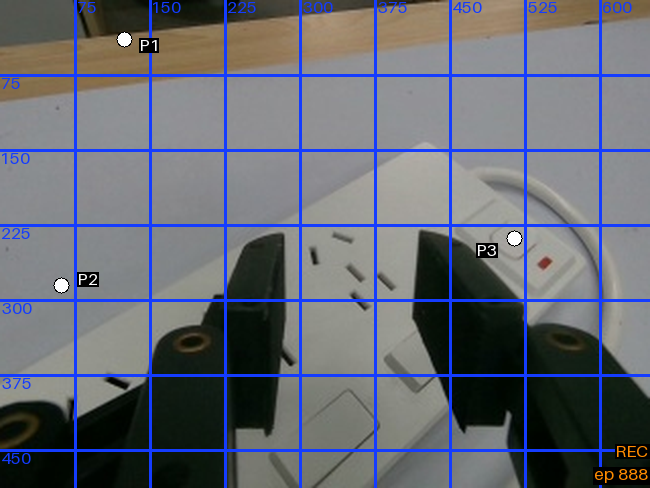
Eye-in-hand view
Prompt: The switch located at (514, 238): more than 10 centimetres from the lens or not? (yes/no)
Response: yes

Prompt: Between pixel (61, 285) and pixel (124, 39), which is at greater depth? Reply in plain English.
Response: The more distant is pixel (124, 39).

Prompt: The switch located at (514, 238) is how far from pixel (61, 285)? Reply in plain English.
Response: roughly 17.6 centimetres

